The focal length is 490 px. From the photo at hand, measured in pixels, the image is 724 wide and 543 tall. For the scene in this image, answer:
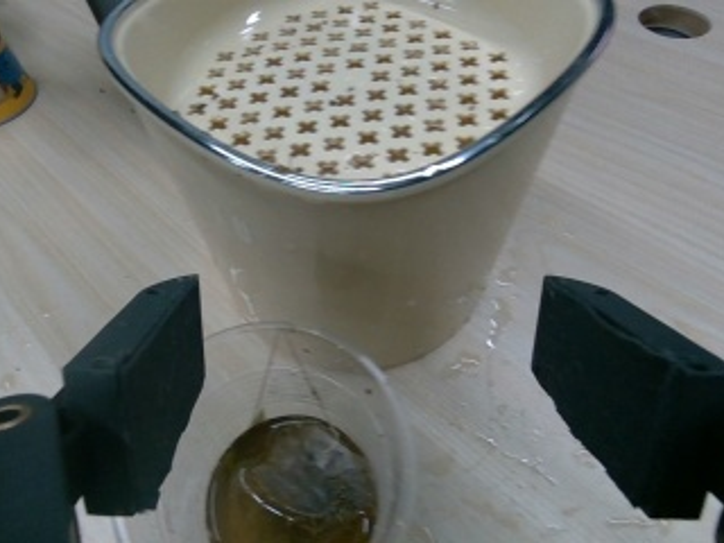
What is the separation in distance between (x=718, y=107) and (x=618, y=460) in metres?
0.345

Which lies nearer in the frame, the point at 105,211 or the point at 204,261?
the point at 204,261

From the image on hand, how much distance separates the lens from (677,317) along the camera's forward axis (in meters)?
0.242

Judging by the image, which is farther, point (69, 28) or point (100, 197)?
point (69, 28)

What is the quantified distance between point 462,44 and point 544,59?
0.111 feet

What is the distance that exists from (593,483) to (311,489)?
114 mm

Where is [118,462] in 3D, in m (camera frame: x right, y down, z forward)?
(-0.034, 0.026, 0.065)

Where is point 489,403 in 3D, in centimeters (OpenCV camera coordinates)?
(5.5, 5.7, 21.7)

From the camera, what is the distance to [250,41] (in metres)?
0.196

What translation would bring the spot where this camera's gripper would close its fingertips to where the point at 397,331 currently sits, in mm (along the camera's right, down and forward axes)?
(13, 17, 81)

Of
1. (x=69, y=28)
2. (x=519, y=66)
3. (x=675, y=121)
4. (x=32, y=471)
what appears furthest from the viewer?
(x=69, y=28)

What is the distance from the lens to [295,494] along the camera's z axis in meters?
0.161

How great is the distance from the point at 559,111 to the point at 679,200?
185 millimetres

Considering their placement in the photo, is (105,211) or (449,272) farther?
(105,211)

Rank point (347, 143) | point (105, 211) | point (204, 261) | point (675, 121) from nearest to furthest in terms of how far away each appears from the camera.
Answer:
point (347, 143) → point (204, 261) → point (105, 211) → point (675, 121)

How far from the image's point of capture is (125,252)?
10.43 inches

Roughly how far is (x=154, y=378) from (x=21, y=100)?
366 mm

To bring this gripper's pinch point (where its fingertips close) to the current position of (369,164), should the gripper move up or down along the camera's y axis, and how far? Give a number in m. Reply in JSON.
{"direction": "up", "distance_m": 0.040}

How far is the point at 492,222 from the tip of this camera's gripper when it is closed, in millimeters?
69

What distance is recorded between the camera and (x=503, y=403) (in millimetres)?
217

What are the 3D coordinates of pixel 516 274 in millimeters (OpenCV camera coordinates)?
(78, 2, 256)

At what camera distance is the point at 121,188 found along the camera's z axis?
293 mm

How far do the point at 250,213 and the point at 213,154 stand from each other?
0.022 m

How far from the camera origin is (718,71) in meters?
0.357

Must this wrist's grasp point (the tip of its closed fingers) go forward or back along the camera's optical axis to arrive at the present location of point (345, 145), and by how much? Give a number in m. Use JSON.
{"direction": "forward", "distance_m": 0.046}

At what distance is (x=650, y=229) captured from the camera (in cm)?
27.4

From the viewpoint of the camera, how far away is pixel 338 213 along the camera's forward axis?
12.2 centimetres
